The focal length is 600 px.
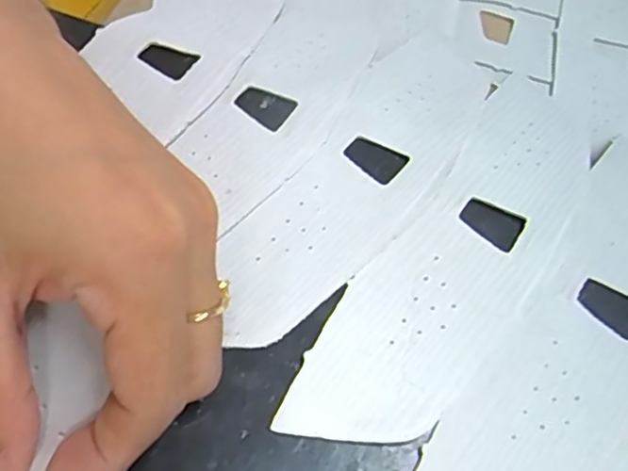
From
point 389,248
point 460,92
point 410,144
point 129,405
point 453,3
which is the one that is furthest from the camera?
point 453,3

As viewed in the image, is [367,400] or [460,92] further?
[460,92]

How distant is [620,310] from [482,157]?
75 millimetres

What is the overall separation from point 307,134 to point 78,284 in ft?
0.407

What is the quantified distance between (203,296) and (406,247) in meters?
0.086

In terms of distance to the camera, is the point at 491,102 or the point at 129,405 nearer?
the point at 129,405

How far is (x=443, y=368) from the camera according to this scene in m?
0.190

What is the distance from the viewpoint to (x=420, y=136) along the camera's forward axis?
23.8cm

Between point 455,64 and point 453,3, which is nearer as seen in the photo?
point 455,64

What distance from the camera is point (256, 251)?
20.4 cm

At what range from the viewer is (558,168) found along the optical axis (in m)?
0.238

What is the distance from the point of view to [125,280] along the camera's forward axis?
125 millimetres

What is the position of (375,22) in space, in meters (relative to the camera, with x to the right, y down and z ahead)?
(0.030, -0.103, 0.289)

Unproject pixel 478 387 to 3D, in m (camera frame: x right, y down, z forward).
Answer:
(0.052, 0.048, 0.189)

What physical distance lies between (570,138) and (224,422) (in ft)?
0.609

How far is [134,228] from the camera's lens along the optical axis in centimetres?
12.5

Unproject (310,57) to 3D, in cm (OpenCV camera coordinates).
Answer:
(-0.1, -7.7, 26.0)

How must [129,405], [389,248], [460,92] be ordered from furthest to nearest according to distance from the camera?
1. [460,92]
2. [389,248]
3. [129,405]

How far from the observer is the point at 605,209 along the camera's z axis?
0.231m

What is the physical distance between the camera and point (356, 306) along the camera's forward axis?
199 millimetres

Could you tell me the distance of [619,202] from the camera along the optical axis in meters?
0.234

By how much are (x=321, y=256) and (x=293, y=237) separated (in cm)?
1.2

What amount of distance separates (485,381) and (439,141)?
9.6 centimetres
